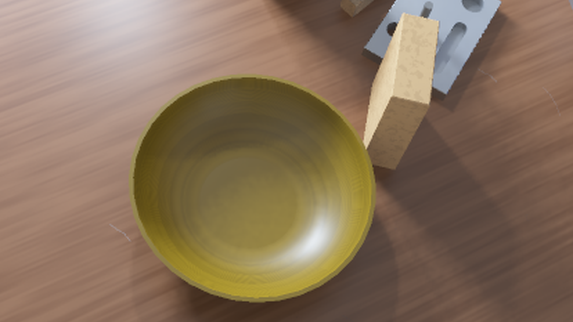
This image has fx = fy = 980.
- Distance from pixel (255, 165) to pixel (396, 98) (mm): 128
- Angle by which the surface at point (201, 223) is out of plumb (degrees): 88
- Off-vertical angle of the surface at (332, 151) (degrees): 43
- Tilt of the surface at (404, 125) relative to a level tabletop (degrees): 90
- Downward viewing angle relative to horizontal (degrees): 64
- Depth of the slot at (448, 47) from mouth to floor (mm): 7
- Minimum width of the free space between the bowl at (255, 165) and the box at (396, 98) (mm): 7
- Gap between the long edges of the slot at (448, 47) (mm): 11
